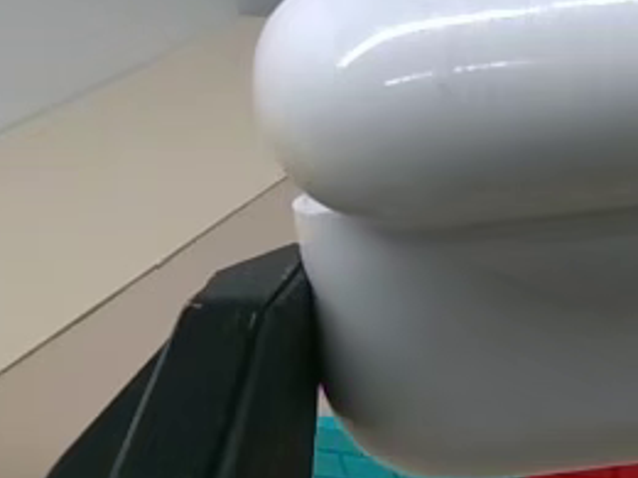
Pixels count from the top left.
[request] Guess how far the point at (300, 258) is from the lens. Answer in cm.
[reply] It's roughly 9.5 cm from the lens.
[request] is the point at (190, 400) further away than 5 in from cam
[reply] nope
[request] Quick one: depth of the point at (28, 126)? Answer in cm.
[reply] It's roughly 78.8 cm from the lens.
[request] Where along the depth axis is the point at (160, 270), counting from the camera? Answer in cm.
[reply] It's about 42.5 cm away.
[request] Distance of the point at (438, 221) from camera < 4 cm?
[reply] nope
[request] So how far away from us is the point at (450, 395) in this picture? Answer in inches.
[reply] The depth is 3.5 in.
